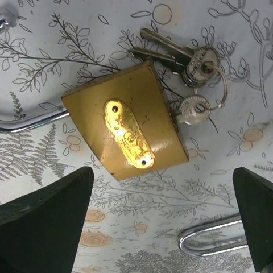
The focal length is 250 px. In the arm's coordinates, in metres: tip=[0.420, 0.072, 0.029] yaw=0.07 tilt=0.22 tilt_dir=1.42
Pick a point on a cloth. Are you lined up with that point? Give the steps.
Cloth: pixel (263, 34)
Where the gripper would land: (162, 165)
Gap right in the image ≈ 0.052 m
Gap up in the image ≈ 0.073 m
Image right, in the arm's axes = (cos(yaw), sin(yaw)) = (cos(0.07), sin(0.07)) = (0.998, 0.070)
Image up, in the arm's axes = (-sin(yaw), cos(yaw)) = (-0.070, 0.998)
Move = gap right × image right + gap up × image up = 0.052 × (0.998, 0.070) + 0.073 × (-0.070, 0.998) = (0.047, 0.076) m
New position = tip + move = (0.420, 0.072) + (0.047, 0.076) = (0.467, 0.148) m
Length of the move = √(0.047² + 0.076²) = 0.089 m
Lined up (within 0.02 m)? 0.089 ≥ 0.02, so no
